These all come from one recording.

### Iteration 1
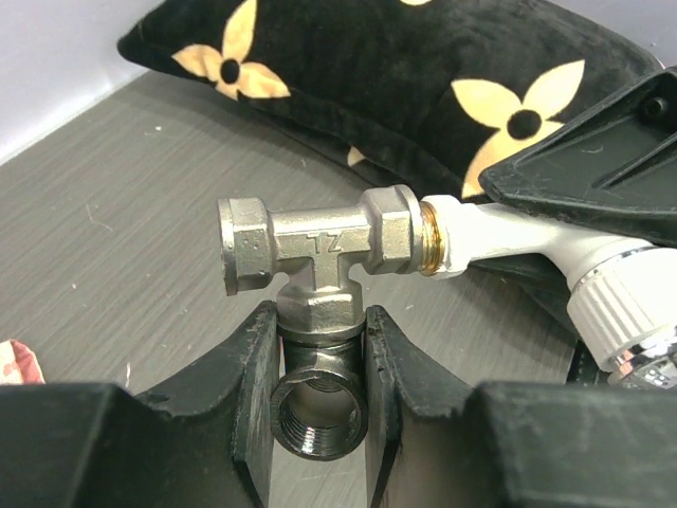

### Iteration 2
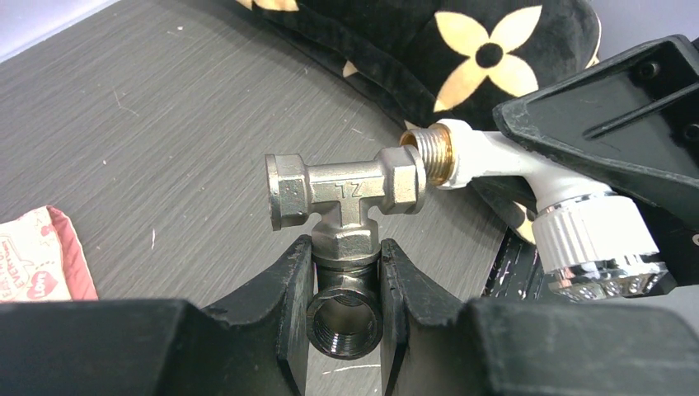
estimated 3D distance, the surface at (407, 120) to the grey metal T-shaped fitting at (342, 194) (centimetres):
43.1
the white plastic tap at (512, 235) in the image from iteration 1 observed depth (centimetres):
14.5
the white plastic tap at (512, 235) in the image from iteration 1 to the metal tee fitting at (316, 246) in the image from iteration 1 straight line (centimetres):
6.6
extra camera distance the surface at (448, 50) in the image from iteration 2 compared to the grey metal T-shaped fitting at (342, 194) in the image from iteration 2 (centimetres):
33.6
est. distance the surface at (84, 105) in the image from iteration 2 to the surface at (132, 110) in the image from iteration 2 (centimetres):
5.9
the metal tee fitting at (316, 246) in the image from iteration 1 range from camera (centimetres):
11.9
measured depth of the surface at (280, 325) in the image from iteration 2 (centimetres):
7.5
